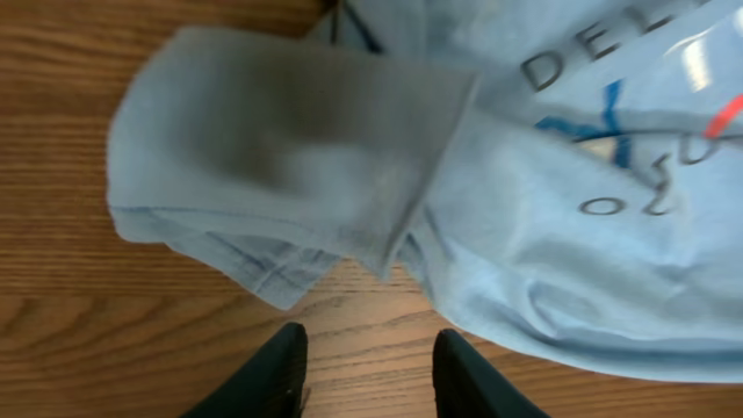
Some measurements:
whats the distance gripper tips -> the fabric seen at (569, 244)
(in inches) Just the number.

4.0

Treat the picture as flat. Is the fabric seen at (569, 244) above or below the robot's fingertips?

above

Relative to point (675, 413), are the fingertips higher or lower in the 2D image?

higher

